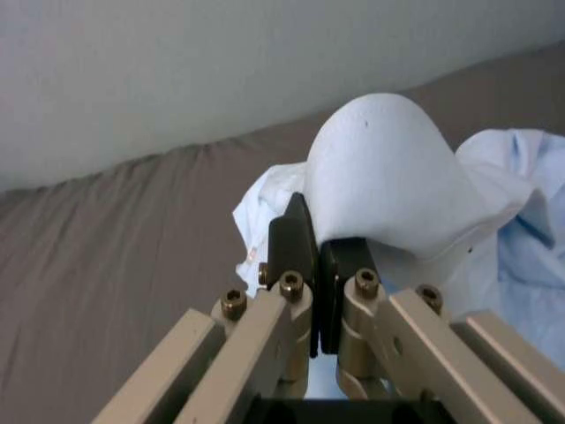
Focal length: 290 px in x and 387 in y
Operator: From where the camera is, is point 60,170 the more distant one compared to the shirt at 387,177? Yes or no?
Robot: Yes
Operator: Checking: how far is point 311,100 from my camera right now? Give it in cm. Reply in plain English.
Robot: Roughly 59.6 cm.
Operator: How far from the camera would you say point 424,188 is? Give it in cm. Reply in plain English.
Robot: The camera is 12.3 cm from point 424,188.
